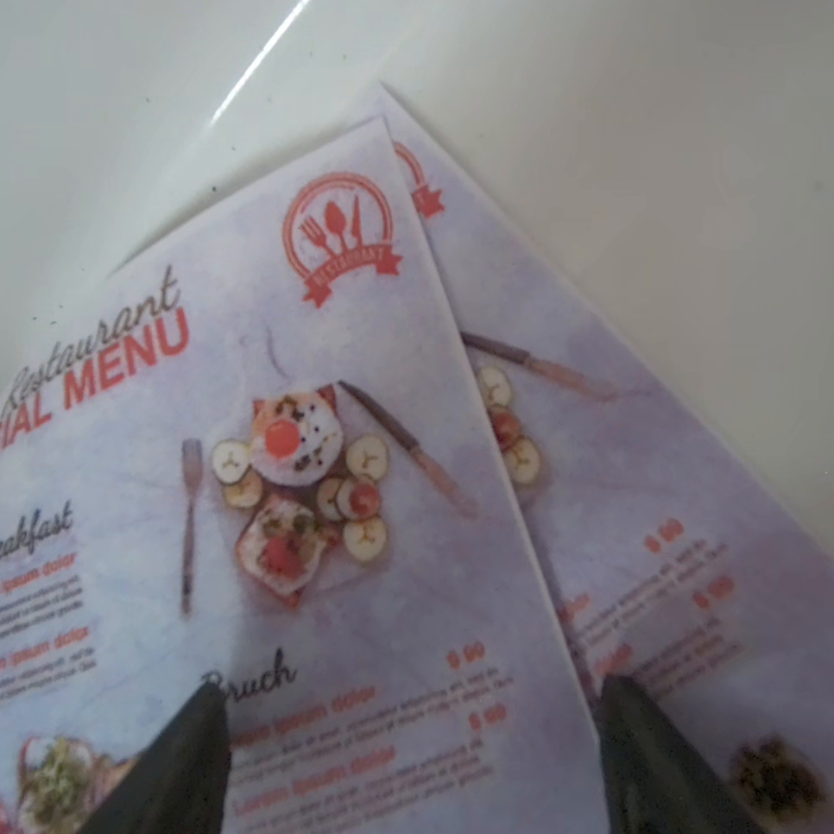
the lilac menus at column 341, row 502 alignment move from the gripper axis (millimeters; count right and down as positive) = -19, -27
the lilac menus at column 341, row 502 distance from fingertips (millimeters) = 38
